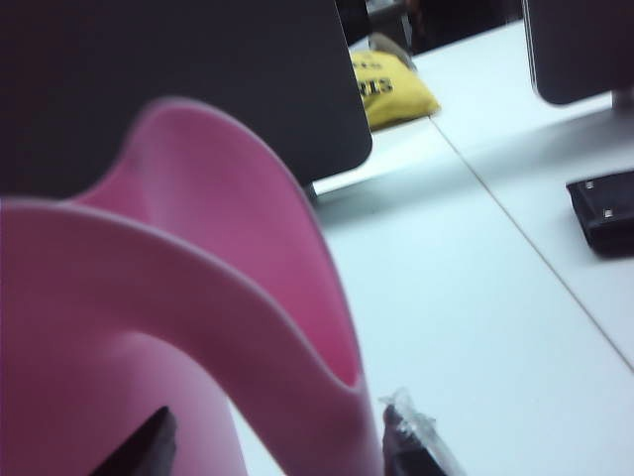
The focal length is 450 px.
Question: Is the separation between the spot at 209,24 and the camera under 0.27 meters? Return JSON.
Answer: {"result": false}

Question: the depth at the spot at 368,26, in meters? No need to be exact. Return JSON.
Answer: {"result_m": 2.81}

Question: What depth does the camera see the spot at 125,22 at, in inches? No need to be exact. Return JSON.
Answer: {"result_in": 19}

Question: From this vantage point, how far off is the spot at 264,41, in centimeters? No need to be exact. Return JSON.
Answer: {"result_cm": 50}

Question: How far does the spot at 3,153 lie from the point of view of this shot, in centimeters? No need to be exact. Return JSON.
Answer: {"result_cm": 55}

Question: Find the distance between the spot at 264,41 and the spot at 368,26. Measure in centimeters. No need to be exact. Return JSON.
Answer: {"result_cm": 257}

